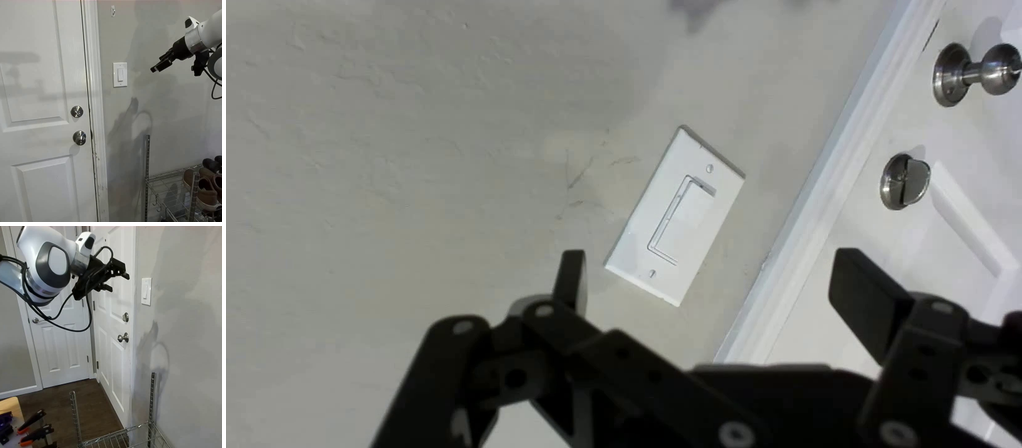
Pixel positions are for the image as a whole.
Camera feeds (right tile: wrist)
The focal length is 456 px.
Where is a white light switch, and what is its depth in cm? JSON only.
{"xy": [683, 217], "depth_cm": 36.0}
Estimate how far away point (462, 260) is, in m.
0.297
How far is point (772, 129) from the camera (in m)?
0.399
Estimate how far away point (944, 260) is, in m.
0.579
